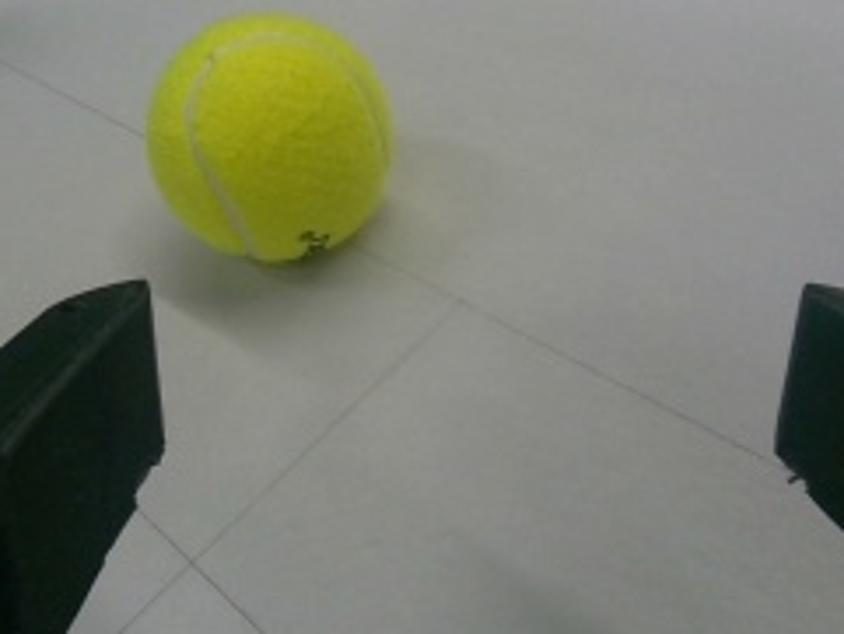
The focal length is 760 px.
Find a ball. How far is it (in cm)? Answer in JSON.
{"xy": [271, 131], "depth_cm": 18.2}
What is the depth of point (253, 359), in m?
0.20
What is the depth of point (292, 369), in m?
0.20
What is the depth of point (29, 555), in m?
0.07
